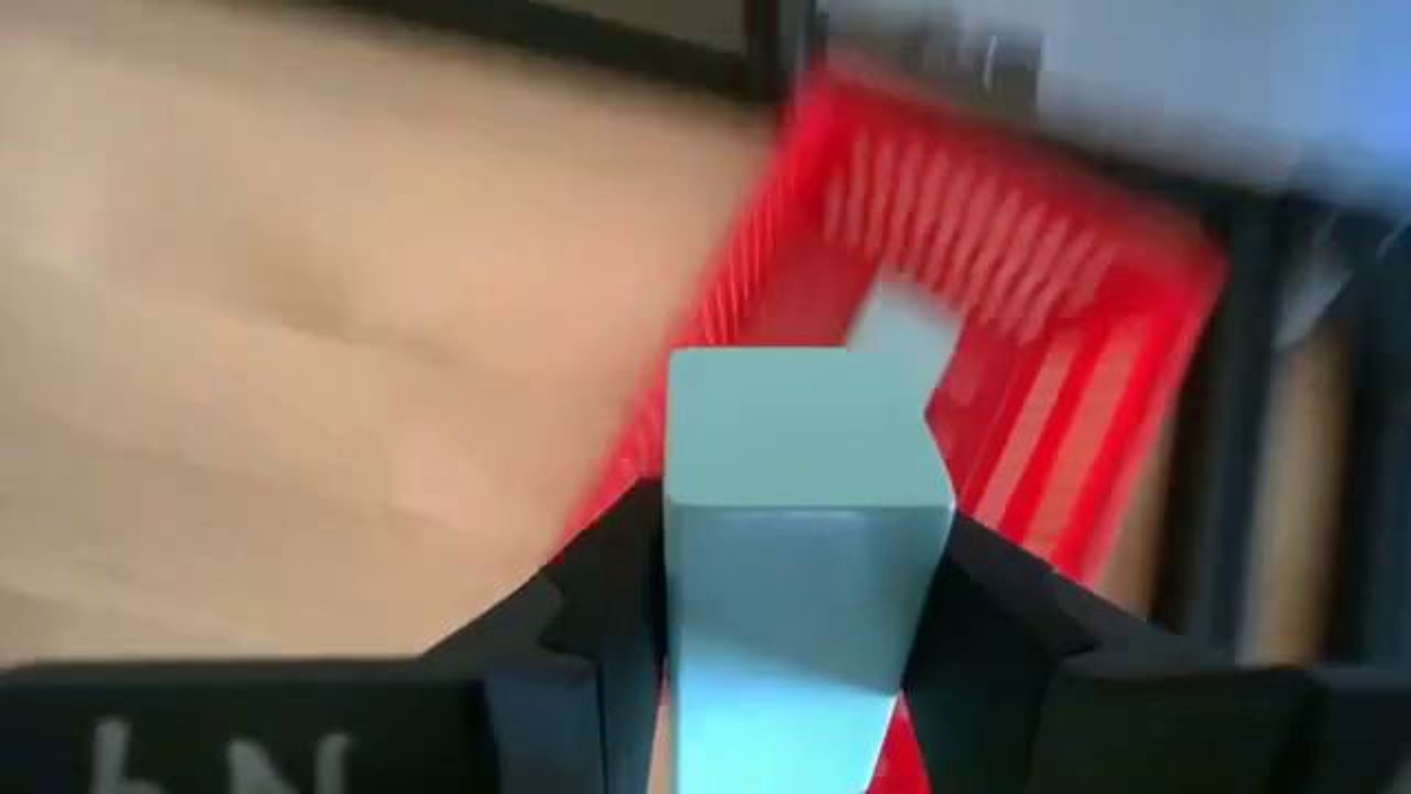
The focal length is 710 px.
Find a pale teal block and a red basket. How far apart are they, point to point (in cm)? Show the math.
Pale teal block: at (810, 497), depth ≈ 7.6 cm
Red basket: at (909, 197), depth ≈ 19.9 cm
Difference in the image plane ≈ 8.0 cm
Depth difference = 19.9 − 7.6 = 12.3 cm
Straight-line distance = √(difference in the image plane² + depth difference²) = √(8.0² + 12.3²) = 14.7 cm
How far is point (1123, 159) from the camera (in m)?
0.223
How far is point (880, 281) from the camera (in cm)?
21.3
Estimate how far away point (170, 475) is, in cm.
20.8
